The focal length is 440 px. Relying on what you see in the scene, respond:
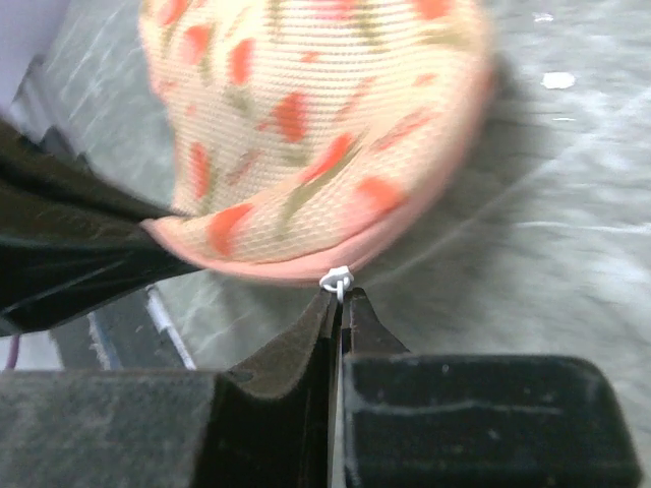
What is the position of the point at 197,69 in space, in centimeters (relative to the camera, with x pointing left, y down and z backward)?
(6.6, -9.2, -23.6)

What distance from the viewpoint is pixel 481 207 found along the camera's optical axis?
170 mm

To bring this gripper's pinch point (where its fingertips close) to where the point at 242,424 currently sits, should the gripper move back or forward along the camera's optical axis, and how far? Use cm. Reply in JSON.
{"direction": "back", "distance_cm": 10.8}

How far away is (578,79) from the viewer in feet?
0.509

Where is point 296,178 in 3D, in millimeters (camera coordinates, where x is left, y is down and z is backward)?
(10, -24, -165)

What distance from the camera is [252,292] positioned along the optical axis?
248 mm

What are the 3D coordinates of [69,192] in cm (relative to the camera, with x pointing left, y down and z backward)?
(8.7, -1.8, -15.8)

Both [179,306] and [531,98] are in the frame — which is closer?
[531,98]

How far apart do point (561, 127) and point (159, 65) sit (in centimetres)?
22.2

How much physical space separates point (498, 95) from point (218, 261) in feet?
0.422

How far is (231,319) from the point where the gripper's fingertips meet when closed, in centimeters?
12.3

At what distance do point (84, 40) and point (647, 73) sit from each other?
1.838ft

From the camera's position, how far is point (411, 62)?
0.152m

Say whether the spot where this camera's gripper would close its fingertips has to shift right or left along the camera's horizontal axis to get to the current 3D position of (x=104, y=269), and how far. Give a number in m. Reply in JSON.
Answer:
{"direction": "left", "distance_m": 0.091}

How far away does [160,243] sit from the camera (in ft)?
0.566

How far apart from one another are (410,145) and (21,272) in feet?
0.468

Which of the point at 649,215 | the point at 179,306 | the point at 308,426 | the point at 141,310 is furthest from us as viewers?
the point at 141,310

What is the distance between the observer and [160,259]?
18.5 cm

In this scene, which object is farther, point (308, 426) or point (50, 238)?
point (50, 238)

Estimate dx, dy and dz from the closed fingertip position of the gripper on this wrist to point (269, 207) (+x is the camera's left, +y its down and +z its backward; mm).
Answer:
(26, -30, -2)

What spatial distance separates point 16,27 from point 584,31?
2.209 ft

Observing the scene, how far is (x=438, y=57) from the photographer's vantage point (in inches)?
5.67

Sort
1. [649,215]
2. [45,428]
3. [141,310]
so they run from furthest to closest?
[141,310], [649,215], [45,428]

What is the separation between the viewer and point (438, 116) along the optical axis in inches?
5.23

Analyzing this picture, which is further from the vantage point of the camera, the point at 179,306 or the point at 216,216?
the point at 179,306

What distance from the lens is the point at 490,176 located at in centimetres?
17.0
